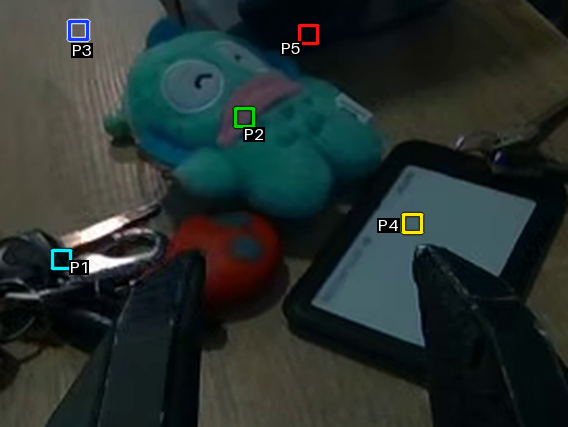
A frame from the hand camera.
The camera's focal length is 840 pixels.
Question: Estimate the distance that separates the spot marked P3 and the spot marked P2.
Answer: Approximately 18.4 cm

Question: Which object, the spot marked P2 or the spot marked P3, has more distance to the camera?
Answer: The spot marked P3

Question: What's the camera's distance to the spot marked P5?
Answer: Approximately 41.9 cm

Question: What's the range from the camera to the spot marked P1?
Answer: Approximately 31.1 cm

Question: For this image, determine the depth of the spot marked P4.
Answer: Approximately 31.4 cm

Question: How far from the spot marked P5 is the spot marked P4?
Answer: Approximately 14.5 cm

